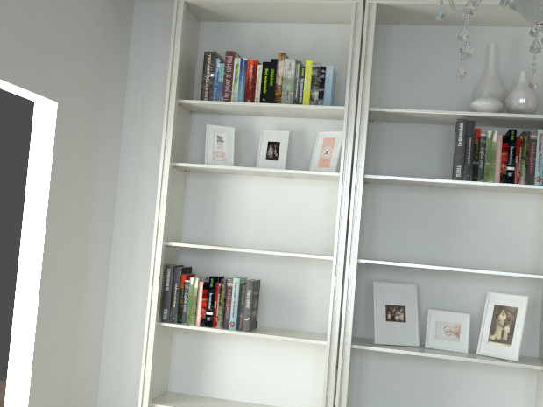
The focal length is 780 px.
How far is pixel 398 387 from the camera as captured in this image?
158 inches

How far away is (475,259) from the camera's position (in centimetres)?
397

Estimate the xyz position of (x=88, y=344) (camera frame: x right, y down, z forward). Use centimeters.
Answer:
(-98, 75, 412)

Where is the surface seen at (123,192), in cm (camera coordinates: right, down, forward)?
(-84, -6, 434)

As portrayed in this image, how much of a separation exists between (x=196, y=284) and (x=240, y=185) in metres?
0.62

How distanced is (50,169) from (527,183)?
2203 mm

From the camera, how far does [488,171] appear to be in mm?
3659

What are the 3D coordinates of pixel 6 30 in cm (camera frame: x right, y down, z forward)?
(-107, -70, 307)

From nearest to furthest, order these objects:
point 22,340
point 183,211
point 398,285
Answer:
point 22,340, point 398,285, point 183,211

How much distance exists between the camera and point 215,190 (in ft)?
13.9

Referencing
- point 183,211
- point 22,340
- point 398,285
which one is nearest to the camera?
point 22,340

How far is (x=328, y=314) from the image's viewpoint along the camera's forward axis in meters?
4.09

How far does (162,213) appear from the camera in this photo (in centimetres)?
390

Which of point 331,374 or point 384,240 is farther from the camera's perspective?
point 384,240

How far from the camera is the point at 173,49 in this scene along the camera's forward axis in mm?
3942

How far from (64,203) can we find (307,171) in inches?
47.0

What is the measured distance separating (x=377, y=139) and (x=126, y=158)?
1394mm

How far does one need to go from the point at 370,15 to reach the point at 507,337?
5.44 feet

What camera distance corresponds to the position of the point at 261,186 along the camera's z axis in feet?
13.8

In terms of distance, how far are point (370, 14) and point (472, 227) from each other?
1184 millimetres

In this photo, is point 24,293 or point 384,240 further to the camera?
point 384,240

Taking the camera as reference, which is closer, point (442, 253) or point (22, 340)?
point (22, 340)

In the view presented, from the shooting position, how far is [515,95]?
3.71 metres
